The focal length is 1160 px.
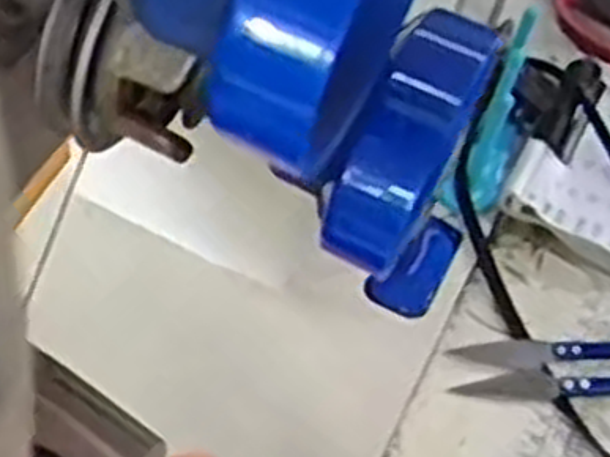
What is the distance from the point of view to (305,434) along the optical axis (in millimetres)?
460

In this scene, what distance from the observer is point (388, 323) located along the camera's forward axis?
49.2 centimetres

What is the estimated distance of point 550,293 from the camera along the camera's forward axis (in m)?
0.510

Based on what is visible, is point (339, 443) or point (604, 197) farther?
point (604, 197)

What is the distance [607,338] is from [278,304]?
13.8cm

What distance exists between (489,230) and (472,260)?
0.024m

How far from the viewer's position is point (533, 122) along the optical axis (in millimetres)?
553

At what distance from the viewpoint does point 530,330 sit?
1.626ft

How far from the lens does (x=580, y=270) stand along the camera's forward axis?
1.698 feet

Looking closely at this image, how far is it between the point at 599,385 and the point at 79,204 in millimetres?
231

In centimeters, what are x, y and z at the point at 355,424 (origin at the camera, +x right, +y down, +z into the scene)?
(2.0, 7.8, 46.2)

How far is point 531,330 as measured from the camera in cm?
49.5

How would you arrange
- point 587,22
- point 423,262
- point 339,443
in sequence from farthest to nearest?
point 587,22 → point 423,262 → point 339,443

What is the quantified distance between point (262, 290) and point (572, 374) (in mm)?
131

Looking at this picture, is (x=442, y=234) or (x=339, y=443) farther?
(x=442, y=234)

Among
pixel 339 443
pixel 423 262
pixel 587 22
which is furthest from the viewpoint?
pixel 587 22

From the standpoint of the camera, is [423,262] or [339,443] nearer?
[339,443]

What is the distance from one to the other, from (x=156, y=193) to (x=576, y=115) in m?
0.196

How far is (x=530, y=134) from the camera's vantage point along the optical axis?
1.794 ft

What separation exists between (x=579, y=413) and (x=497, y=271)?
75mm

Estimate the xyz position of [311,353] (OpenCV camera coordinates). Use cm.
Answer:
(0.2, 5.1, 47.1)

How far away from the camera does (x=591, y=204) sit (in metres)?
0.517

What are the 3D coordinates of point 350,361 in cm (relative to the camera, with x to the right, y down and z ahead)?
(1.8, 5.4, 47.3)
